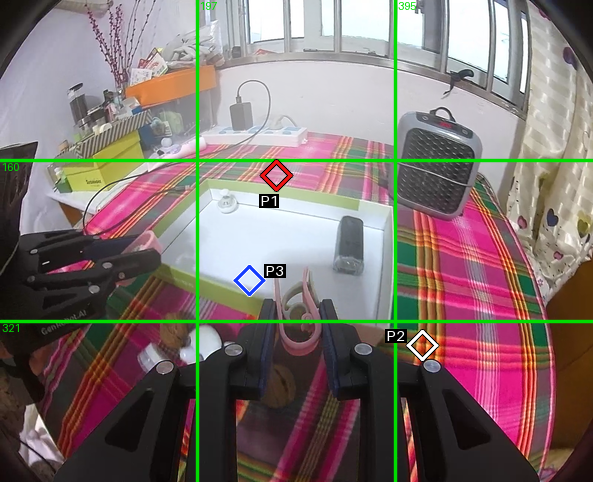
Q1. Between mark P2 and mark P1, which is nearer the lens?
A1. mark P2

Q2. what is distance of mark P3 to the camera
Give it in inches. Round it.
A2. about 8 inches

